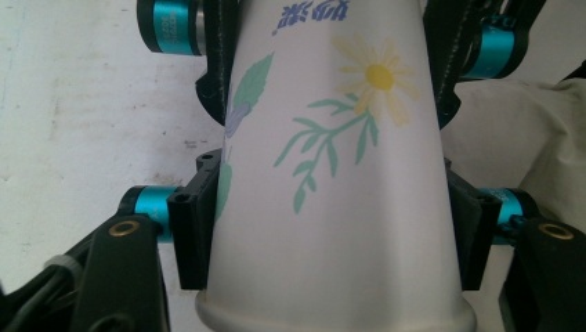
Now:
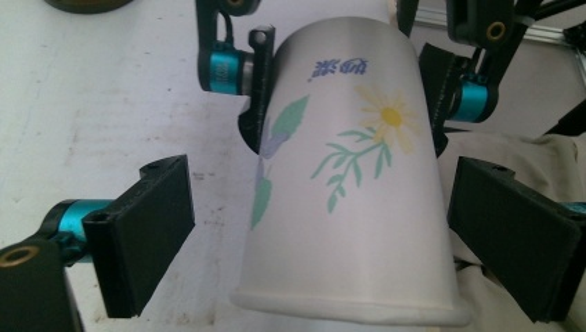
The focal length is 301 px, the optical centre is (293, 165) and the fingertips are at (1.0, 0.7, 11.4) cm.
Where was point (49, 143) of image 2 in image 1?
[30, 116]
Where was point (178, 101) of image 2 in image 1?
[163, 63]
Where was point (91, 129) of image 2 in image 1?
[73, 99]
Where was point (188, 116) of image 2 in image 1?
[175, 80]
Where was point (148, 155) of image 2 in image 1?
[136, 124]
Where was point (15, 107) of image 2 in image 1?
out of view
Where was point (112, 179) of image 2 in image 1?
[102, 152]
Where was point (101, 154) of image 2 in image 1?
[86, 126]
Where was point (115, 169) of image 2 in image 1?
[103, 141]
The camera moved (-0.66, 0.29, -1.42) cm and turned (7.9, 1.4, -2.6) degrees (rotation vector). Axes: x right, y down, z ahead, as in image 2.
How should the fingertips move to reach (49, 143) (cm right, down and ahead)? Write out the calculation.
In image 1: (30, 116)
Lens distortion: small
Without the rotation = (30, 116) rotated by (-7.9, -1.4, 2.6) degrees = (23, 145)
Disparity in x = 23 − 49 = -26 px
Pixels from centre = 23 − 293 = -270 px
Depth = (focal length × move right − pixels from centre × move ahead) ÷ disparity = (301 × (-0.66) − (-270) × (-1.42)) ÷ (-26) = (-198.66 − 383.4) ÷ (-26) = -582.06 ÷ (-26) = 22.4 cm
Right of the camera ≈ -18.4 cm
Down from the camera ≈ -1.7 cm
Offset = (right, down, depth) − fingertips = (-18.4, -1.7, 22.4) − (1.0, 0.7, 11.4) = (-19.4, -2.4, 11.0) cm
Would the fingertips close on that exact spot? no
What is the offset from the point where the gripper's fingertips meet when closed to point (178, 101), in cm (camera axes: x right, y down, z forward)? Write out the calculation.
In image 1: (163, 63)
Lens distortion: small
Without the rotation = (163, 63) rotated by (-7.9, -1.4, 2.6) degrees = (163, 101)
Disparity in x = 163 − 178 = -15 px
Pixels from centre = 163 − 293 = -130 px
Depth = (focal length × move right − pixels from centre × move ahead) ÷ disparity = (301 × (-0.66) − (-130) × (-1.42)) ÷ (-15) = (-198.66 − 184.6) ÷ (-15) = -383.26 ÷ (-15) = 25.6 cm
Right of the camera = (x − centre x) × depth ÷ focal length = (178 − 293) × 25.6 ÷ 301 = -9.8 cm
Down from the camera = (y − centre y) × depth ÷ focal length = (101 − 165) × 25.6 ÷ 301 = -5.4 cm
Offset = (right, down, depth) − fingertips = (-9.8, -5.4, 25.6) − (1.0, 0.7, 11.4) = (-10.8, -6.1, 14.2) cm
Would the fingertips close on that exact spot? no
